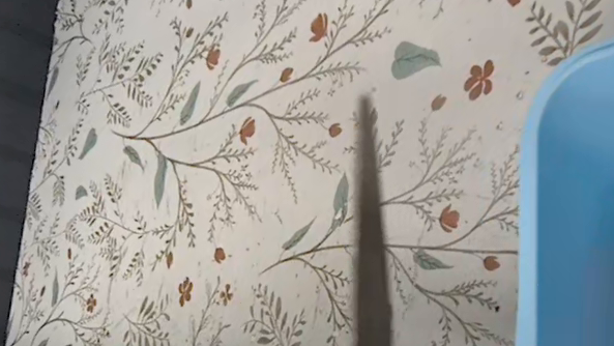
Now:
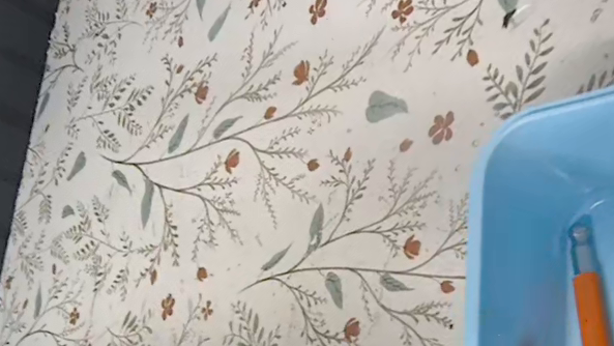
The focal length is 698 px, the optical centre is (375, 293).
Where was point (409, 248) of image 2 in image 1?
[446, 219]
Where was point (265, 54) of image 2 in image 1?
[279, 9]
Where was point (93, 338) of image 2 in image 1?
[111, 326]
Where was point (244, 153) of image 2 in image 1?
[260, 121]
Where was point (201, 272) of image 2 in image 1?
[218, 253]
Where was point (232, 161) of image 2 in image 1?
[247, 130]
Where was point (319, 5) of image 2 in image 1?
out of view
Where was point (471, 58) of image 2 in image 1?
out of view
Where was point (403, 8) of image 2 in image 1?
out of view
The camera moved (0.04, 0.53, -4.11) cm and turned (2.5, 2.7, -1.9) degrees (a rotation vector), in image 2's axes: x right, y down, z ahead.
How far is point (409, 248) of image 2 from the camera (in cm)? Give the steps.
Same point in image 1: (446, 219)
Lens distortion: small
Without the rotation = (446, 219) rotated by (-2.5, -2.7, 1.9) degrees = (415, 252)
Shift in x = 415 − 409 = 6 px, too small to triangulate
Estimated depth ≈ 36.1 cm
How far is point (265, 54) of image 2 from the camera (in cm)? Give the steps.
Same point in image 1: (279, 9)
Lens distortion: small, but non-square pixels can throw off triangulation
Estimated depth ≈ 47.3 cm
